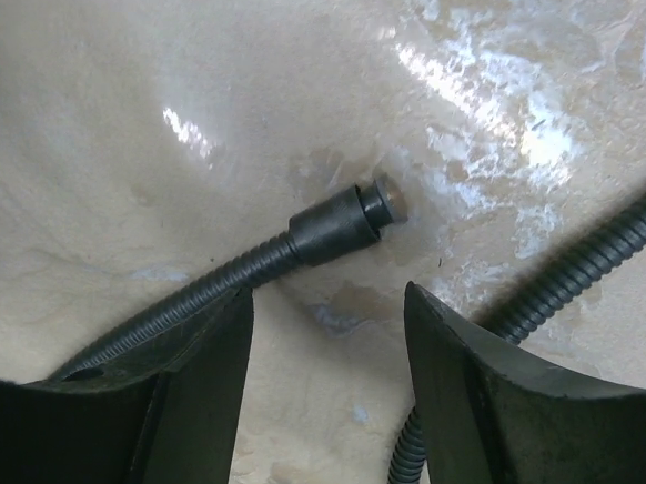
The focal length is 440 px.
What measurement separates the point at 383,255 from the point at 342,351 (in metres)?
0.044

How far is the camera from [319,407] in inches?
7.40

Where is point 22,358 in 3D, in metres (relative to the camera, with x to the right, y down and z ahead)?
(-0.130, 0.050, 0.190)

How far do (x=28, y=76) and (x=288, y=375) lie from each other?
14.6cm

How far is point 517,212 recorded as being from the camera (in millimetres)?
154

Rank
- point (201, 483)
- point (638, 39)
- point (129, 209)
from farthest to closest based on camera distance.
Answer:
point (129, 209)
point (638, 39)
point (201, 483)

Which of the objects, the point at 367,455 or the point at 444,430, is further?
the point at 367,455

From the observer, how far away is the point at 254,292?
17.1 centimetres

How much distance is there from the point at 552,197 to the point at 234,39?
12.1cm

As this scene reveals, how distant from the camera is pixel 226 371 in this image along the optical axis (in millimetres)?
112

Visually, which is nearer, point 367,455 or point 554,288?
point 554,288

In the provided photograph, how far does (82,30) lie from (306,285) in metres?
0.116

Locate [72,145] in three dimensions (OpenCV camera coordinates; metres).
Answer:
(-0.090, -0.035, 0.157)

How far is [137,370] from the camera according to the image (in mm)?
78

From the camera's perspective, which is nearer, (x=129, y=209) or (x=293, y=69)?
(x=293, y=69)

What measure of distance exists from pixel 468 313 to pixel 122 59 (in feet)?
0.506

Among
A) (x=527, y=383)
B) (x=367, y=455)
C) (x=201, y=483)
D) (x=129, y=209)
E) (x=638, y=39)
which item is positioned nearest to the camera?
(x=527, y=383)

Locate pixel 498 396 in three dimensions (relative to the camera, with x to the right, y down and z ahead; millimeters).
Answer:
(27, 23, 65)

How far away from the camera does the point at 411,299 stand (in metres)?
0.136

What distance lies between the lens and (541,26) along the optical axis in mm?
134

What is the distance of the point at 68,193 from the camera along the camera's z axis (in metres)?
0.163

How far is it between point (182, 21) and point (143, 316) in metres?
0.108

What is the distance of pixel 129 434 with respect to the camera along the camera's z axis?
5.9 centimetres
